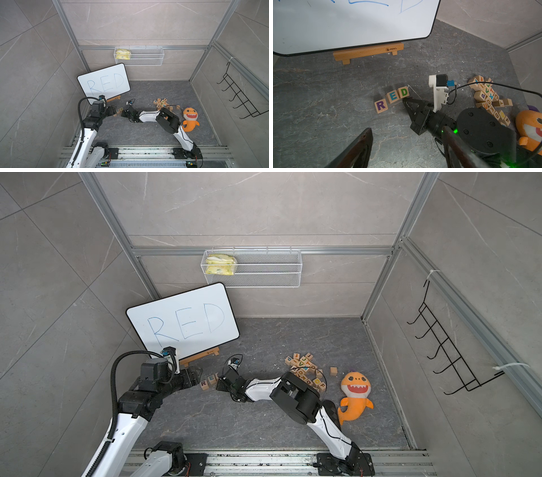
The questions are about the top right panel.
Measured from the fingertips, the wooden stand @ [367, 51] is 23.0 centimeters away.
